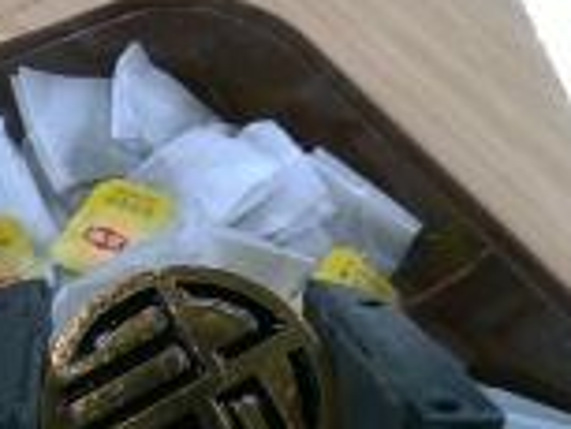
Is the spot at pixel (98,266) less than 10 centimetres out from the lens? No.
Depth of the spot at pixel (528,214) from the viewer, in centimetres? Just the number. 32.5
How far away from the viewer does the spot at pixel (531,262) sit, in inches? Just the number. 8.9
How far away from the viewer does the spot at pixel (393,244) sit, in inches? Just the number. 9.8
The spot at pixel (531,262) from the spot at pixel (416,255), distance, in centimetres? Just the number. 3.4
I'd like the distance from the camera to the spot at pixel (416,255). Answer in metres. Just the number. 0.248
